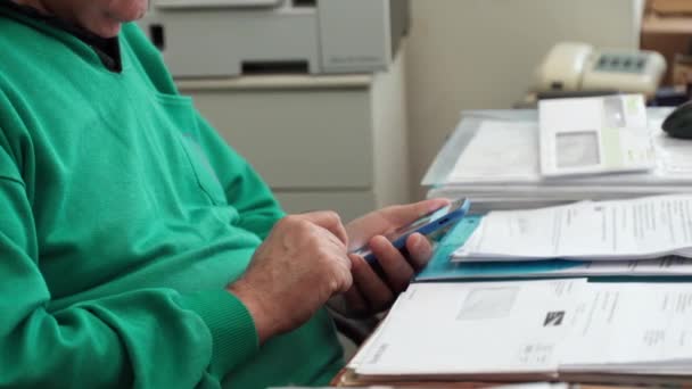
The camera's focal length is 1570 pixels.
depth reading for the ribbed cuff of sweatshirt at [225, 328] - 156cm
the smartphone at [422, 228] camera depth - 170cm
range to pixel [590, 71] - 253cm
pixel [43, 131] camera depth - 157cm
